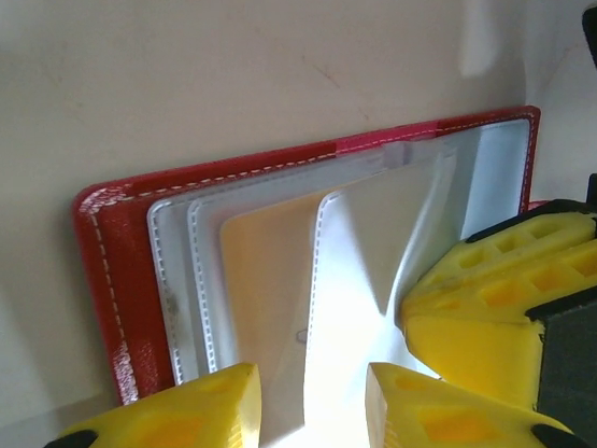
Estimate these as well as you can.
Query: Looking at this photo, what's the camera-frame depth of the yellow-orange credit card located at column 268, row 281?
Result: approx. 103 mm
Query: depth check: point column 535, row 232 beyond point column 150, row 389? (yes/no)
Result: yes
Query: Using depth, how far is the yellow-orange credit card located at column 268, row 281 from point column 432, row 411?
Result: approx. 48 mm
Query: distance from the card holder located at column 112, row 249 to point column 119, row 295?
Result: approx. 10 mm
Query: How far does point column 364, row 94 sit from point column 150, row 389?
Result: approx. 86 mm
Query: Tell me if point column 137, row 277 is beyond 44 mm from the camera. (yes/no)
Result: yes
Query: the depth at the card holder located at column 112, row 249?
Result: approx. 79 mm
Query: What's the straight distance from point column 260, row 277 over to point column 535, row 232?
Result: approx. 90 mm
